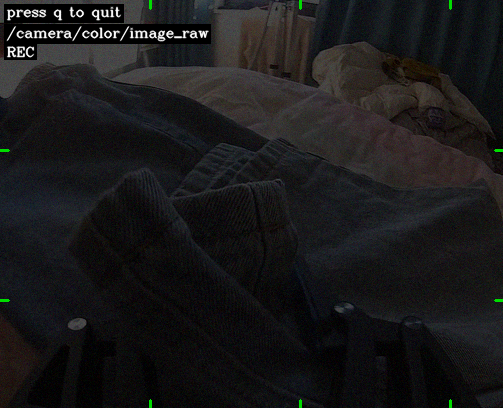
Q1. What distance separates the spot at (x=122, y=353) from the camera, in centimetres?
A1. 5.5 centimetres.

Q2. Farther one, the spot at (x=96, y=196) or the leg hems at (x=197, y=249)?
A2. The spot at (x=96, y=196).

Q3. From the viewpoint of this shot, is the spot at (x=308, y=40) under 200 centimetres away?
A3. Yes.

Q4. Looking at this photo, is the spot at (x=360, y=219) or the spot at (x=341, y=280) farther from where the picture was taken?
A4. The spot at (x=360, y=219).

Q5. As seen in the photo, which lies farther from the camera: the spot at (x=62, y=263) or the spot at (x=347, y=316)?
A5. The spot at (x=62, y=263).

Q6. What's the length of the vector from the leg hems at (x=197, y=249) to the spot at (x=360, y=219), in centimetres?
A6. 13.1 centimetres.

